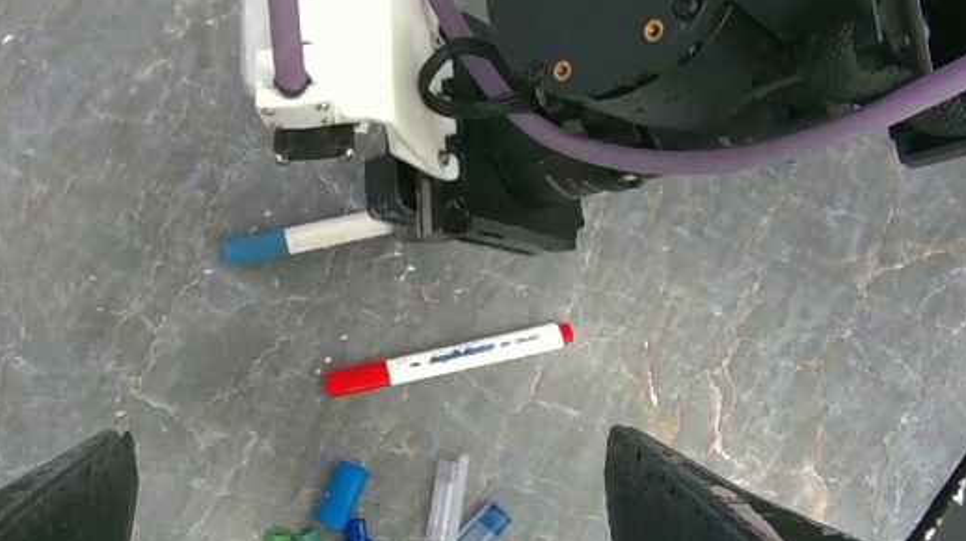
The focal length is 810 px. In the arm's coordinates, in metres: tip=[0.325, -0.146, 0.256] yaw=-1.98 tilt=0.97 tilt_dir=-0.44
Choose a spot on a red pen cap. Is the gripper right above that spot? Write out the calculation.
Red pen cap: pixel (367, 378)
Where the gripper would land: (356, 427)
Error right in the image ≈ 0.006 m
Error up in the image ≈ 0.023 m
Image right, in the arm's axes = (cos(yaw), sin(yaw)) = (cos(-1.98), sin(-1.98)) = (-0.398, -0.917)
Image up, in the arm's axes = (-sin(yaw), cos(yaw)) = (0.917, -0.398)
Move = error right · image right + error up · image up = 0.006 · (-0.398, -0.917) + 0.023 · (0.917, -0.398) = (0.019, -0.015) m
New position = tip + move = (0.325, -0.146) + (0.019, -0.015) = (0.344, -0.161) m
Distance to move = √(0.019² + (-0.015)²) = 0.024 m
Lined up (within 0.02 m)? 0.024 ≥ 0.02, so no
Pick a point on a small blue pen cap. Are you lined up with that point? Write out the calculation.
Small blue pen cap: pixel (345, 489)
Where the gripper would land: (356, 427)
Error right in the image ≈ -0.005 m
Error up in the image ≈ -0.028 m
Image right, in the arm's axes = (cos(yaw), sin(yaw)) = (cos(-1.98), sin(-1.98)) = (-0.398, -0.917)
Image up, in the arm's axes = (-sin(yaw), cos(yaw)) = (0.917, -0.398)
Move = error right · image right + error up · image up = -0.005 · (-0.398, -0.917) + (-0.028) · (0.917, -0.398) = (-0.024, 0.016) m
New position = tip + move = (0.325, -0.146) + (-0.024, 0.016) = (0.301, -0.130) m
Distance to move = √((-0.024)² + 0.016²) = 0.029 m
Lined up (within 0.02 m)? 0.029 ≥ 0.02, so no
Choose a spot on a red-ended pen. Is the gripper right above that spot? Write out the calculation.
Red-ended pen: pixel (536, 341)
Where the gripper would land: (356, 427)
Error right in the image ≈ 0.090 m
Error up in the image ≈ 0.041 m
Image right, in the arm's axes = (cos(yaw), sin(yaw)) = (cos(-1.98), sin(-1.98)) = (-0.398, -0.917)
Image up, in the arm's axes = (-sin(yaw), cos(yaw)) = (0.917, -0.398)
Move = error right · image right + error up · image up = 0.090 · (-0.398, -0.917) + 0.041 · (0.917, -0.398) = (0.002, -0.099) m
New position = tip + move = (0.325, -0.146) + (0.002, -0.099) = (0.327, -0.245) m
Distance to move = √(0.002² + (-0.099)²) = 0.099 m
Lined up (within 0.02 m)? 0.099 ≥ 0.02, so no
